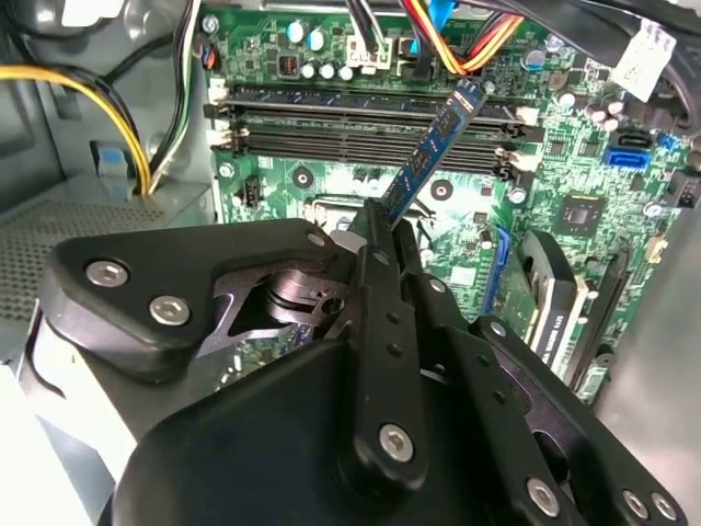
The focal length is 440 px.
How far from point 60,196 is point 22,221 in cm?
3.2

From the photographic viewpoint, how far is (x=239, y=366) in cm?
32.3

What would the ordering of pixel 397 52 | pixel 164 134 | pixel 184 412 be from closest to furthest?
pixel 184 412, pixel 397 52, pixel 164 134

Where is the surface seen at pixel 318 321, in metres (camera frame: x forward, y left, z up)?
(0.118, 0.008, -0.017)

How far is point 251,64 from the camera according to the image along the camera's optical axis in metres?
0.211

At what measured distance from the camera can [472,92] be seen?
0.136m

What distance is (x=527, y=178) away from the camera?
0.200 m

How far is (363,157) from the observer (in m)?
0.224

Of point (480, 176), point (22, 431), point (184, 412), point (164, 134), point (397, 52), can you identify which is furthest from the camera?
point (164, 134)

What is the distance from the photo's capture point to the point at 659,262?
0.229 meters

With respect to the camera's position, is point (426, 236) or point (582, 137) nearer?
point (582, 137)

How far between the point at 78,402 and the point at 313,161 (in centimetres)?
18.0

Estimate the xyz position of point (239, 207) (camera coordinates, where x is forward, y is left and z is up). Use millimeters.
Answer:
(255, 64, 30)

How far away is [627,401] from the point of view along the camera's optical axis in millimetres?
253

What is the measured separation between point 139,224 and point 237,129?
68 millimetres

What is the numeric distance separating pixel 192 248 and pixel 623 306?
9.80 inches

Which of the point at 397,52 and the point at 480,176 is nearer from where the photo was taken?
the point at 397,52

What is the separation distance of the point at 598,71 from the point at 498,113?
0.159 feet

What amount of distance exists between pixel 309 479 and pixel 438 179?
0.620 feet

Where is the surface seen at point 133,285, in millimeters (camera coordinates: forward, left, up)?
(74, 37, -4)

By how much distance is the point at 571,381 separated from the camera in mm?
271

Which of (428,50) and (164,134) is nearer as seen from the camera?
(428,50)

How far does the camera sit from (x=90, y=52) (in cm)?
23.0
